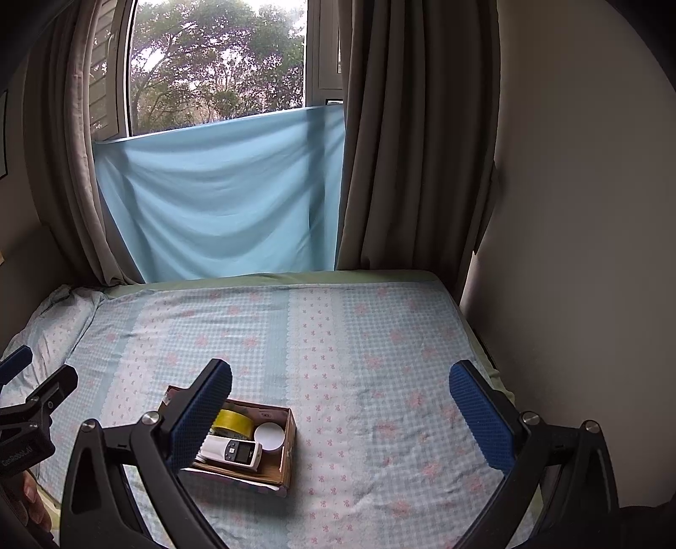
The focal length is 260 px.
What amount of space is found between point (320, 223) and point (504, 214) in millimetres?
740

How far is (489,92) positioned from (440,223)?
572mm

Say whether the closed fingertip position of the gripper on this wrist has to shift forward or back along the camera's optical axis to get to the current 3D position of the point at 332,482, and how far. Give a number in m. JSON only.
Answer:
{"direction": "forward", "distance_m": 0.251}

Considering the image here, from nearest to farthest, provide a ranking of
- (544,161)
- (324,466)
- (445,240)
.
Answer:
1. (324,466)
2. (544,161)
3. (445,240)

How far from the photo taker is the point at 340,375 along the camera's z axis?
60.0 cm

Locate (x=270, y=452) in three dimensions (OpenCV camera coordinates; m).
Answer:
(-0.126, 0.324, 0.404)

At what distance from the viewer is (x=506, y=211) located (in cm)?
77.8

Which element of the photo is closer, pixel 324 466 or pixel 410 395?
pixel 324 466

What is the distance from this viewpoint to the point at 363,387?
58.3cm

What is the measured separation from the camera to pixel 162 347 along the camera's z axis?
1.725ft

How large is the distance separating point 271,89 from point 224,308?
808 millimetres

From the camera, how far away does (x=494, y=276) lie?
0.834 meters

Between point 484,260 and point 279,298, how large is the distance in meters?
0.766

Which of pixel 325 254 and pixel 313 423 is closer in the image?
pixel 313 423

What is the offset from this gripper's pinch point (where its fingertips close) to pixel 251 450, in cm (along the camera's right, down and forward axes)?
(-15.5, 26.9, 25.0)

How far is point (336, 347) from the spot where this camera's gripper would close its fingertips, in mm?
557

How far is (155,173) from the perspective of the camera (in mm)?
819

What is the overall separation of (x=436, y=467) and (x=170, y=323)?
74.4 cm

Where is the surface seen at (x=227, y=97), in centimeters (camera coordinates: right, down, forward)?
(-41.9, -70.1, 74.1)

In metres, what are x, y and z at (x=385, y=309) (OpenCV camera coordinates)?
(0.160, 0.092, 0.843)

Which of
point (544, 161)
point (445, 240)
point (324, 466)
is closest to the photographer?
point (324, 466)

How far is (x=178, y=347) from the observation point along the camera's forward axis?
21.40 inches

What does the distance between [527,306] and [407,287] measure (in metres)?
0.464

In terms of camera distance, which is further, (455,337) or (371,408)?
(455,337)

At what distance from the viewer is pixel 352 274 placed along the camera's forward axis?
972 mm

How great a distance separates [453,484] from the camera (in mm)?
384

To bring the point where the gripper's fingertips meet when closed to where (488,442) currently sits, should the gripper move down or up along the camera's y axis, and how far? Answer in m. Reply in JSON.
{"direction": "down", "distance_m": 0.024}
